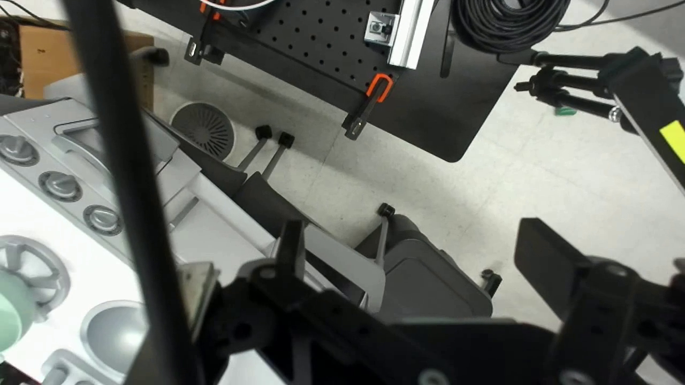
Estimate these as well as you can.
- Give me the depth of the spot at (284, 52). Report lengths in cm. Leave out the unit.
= 58
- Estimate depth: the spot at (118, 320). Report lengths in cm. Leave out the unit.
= 59
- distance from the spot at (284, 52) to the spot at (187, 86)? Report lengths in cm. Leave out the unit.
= 91
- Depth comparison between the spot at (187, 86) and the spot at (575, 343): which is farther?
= spot at (187, 86)
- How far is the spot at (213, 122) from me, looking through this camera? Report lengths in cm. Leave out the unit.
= 136
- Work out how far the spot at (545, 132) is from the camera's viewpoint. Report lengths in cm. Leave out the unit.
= 137
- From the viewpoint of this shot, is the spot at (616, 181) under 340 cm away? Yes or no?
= yes
